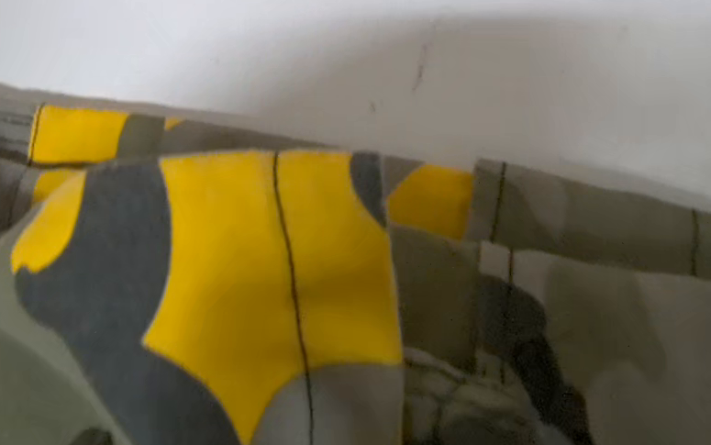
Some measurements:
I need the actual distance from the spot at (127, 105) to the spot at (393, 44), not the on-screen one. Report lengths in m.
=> Roughly 0.092 m
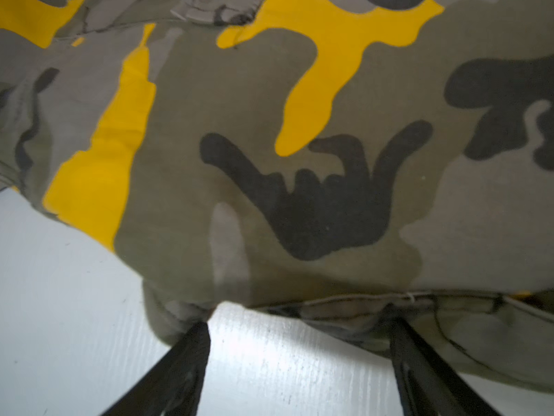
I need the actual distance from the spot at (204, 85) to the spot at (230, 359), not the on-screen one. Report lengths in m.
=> Roughly 0.147 m
